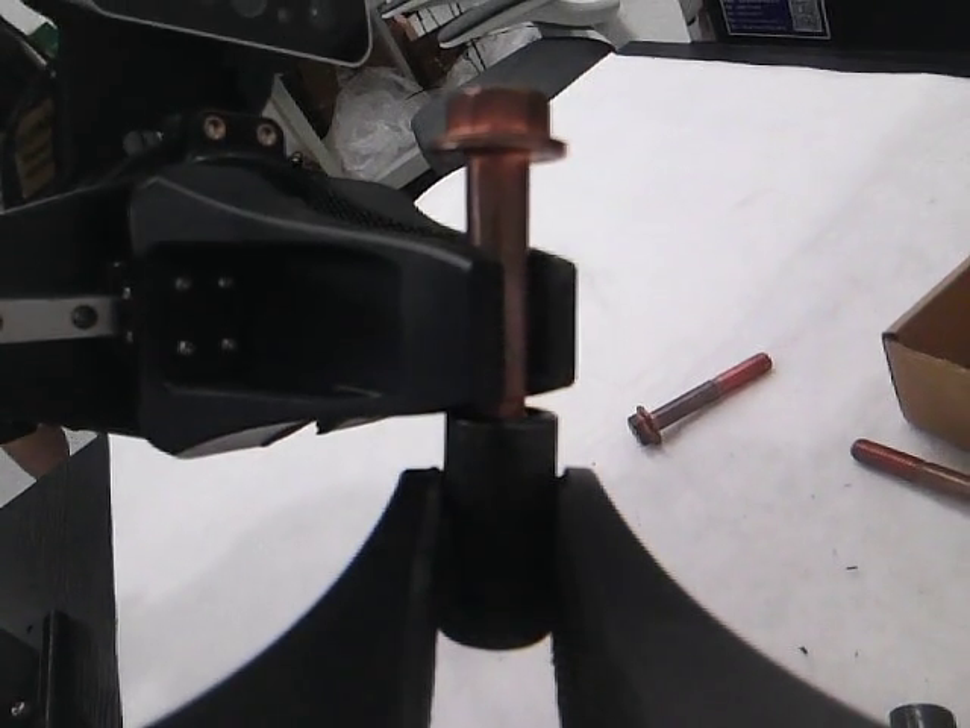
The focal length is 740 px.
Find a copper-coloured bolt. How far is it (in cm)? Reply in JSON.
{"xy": [644, 423], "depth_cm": 36.1}
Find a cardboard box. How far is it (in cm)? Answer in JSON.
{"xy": [920, 382], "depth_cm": 27.5}
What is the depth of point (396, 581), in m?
0.08
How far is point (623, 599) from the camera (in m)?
0.08
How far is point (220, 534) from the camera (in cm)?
46.6
